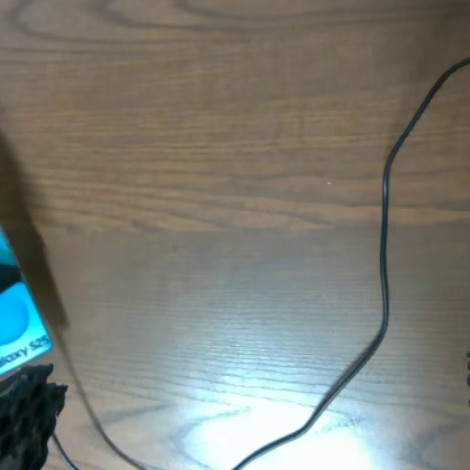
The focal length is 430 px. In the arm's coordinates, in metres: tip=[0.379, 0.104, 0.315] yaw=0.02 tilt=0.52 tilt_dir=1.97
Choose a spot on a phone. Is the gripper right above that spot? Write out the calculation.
Phone: pixel (3, 328)
Spot straight below the gripper: (318, 286)
Offset right in the image ~ -0.306 m
Offset up in the image ~ -0.045 m
Image right, in the arm's axes = (cos(yaw), sin(yaw)) = (cos(0.02), sin(0.02)) = (1.000, 0.020)
Image up, in the arm's axes = (-sin(yaw), cos(yaw)) = (-0.020, 1.000)
Move = offset right * image right + offset up * image up = -0.306 * (1.000, 0.020) + (-0.045) * (-0.020, 1.000) = (-0.305, -0.051) m
Goal = tip + move = (0.379, 0.104) + (-0.305, -0.051) = (0.074, 0.053) m
Length of the move = sqrt((-0.305)**2 + (-0.051)**2) = 0.309 m
Lined up (within 0.02 m)? 0.309 >= 0.02, so no
